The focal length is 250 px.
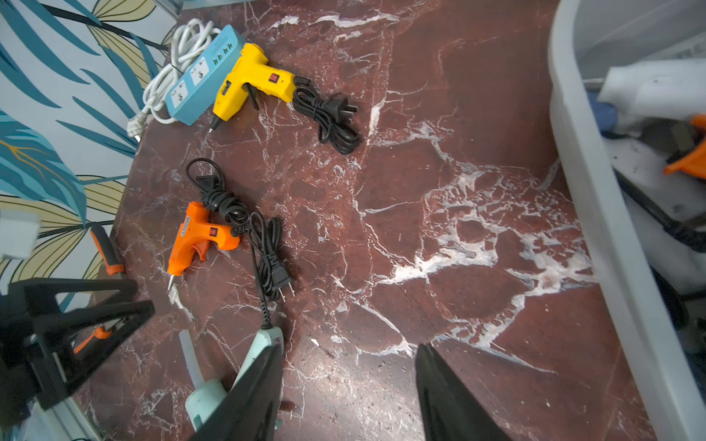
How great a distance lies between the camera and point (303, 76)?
0.324 meters

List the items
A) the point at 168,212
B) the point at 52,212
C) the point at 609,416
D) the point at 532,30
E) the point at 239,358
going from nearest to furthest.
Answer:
the point at 609,416 < the point at 532,30 < the point at 239,358 < the point at 168,212 < the point at 52,212

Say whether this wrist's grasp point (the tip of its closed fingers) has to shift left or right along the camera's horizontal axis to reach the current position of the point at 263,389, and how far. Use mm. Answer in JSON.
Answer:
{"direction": "left", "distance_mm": 27}

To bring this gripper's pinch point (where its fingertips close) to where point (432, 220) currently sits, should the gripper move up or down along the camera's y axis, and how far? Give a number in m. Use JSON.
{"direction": "up", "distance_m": 0.048}

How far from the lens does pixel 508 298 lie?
0.695 feet

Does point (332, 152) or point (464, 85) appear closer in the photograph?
point (464, 85)

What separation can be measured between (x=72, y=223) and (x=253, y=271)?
1.487ft

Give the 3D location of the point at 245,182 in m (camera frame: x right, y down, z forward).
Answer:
(-0.144, -0.045, 0.353)

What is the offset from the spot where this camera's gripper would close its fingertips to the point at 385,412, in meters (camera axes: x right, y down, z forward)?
(0.037, 0.125, 0.143)

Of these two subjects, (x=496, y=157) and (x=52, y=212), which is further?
(x=52, y=212)

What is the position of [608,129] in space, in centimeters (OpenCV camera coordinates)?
(19.0, -5.9, 18.0)

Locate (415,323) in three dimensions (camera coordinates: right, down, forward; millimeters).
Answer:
(66, 96, 238)

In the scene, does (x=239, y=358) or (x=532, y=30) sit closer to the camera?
(x=532, y=30)

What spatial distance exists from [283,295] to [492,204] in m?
0.243

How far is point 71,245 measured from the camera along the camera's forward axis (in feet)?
1.605

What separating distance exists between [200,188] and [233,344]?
0.200 meters

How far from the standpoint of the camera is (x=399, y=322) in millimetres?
245

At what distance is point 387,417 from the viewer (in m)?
0.237

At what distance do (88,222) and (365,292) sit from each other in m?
0.600

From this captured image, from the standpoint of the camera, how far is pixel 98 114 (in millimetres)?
478

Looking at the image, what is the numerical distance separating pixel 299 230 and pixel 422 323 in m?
0.167

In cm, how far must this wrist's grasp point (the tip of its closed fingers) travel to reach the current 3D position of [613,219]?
14.3

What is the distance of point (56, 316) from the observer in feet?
0.647

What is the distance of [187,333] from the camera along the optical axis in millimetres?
356

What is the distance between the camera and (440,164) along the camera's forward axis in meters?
0.249

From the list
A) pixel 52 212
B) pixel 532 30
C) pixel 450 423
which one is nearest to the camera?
pixel 450 423

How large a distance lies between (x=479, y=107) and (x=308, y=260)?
0.235m
